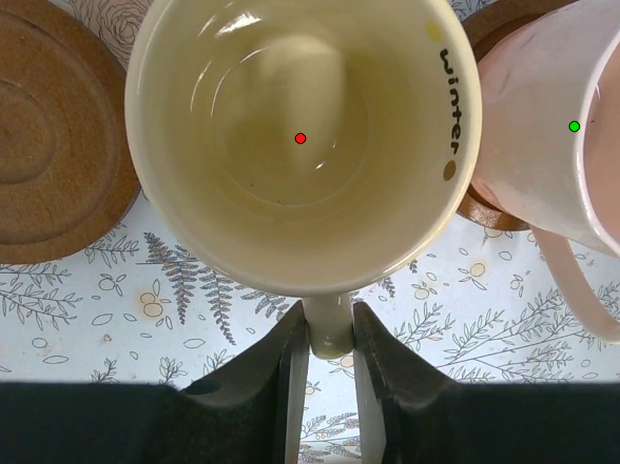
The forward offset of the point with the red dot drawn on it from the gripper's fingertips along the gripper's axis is 2 inches.
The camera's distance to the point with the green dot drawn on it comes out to 4 inches.
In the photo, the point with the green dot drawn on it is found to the right of the gripper.
